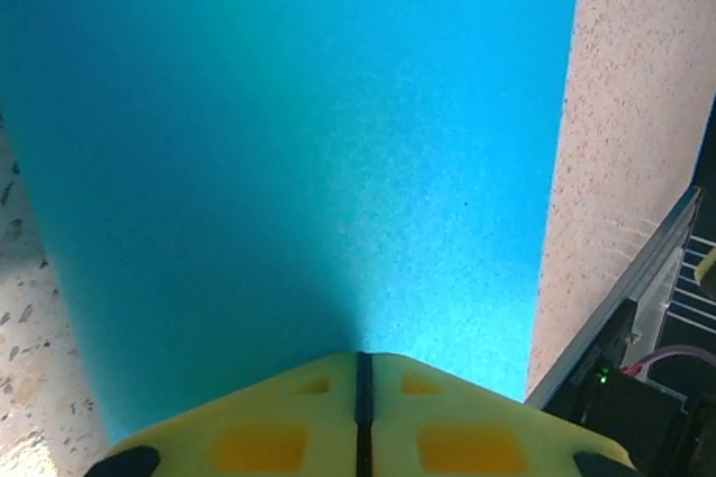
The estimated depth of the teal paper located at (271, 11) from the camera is 75 mm.
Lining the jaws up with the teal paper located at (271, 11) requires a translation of 12 mm to the left and 55 mm up.
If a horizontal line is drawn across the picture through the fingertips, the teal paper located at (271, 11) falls above it.
